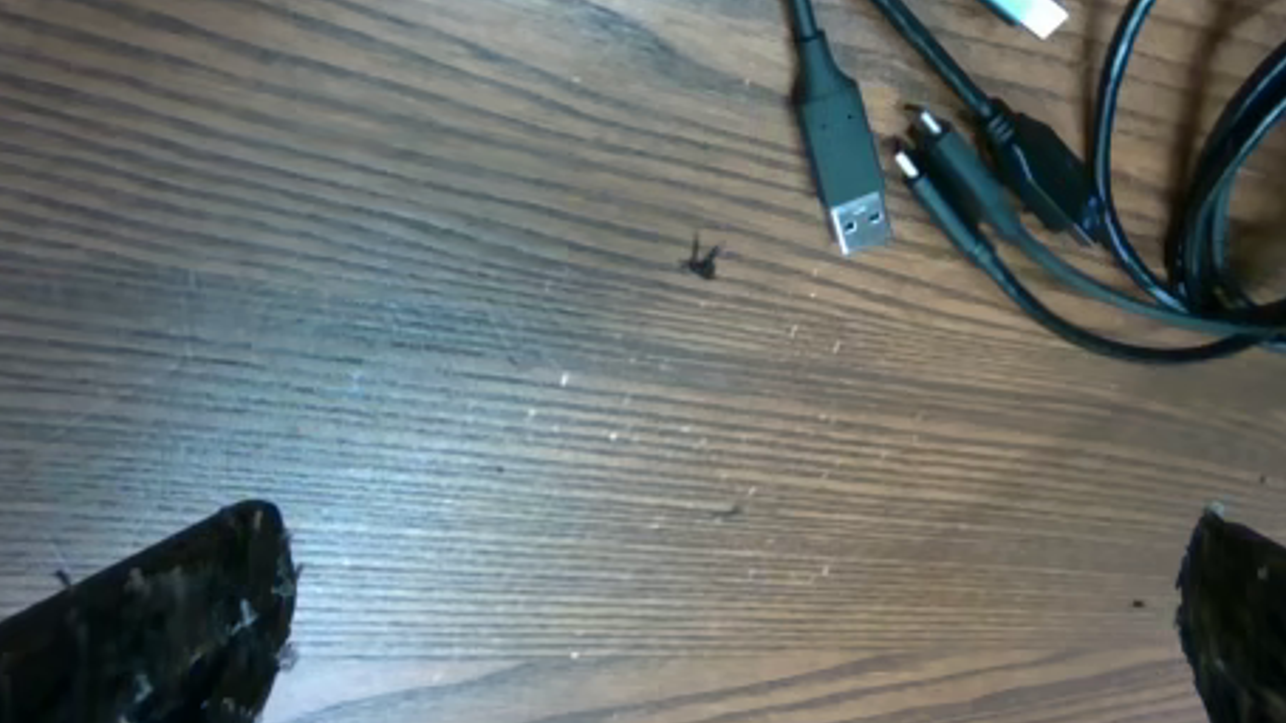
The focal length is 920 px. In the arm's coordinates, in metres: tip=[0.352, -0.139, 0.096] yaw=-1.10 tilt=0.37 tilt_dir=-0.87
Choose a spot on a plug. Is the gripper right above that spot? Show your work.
Plug: pixel (826, 94)
Spot straight below the gripper: (568, 224)
Error right in the picture: about 0.054 m
Error up in the picture: about 0.024 m
Picture right, in the arm's axes = (cos(yaw), sin(yaw)) = (cos(-1.10), sin(-1.10)) = (0.454, -0.891)
Picture up, in the arm's axes = (-sin(yaw), cos(yaw)) = (0.891, 0.454)
Move = error right * picture right + error up * picture up = 0.054 * (0.454, -0.891) + 0.024 * (0.891, 0.454) = (0.046, -0.037) m
New position = tip + move = (0.352, -0.139) + (0.046, -0.037) = (0.398, -0.176) m
Length of the move = sqrt(0.046^2 + (-0.037)^2) = 0.059 m
Lined up (within 0.02 m)? 0.059 >= 0.02, so no
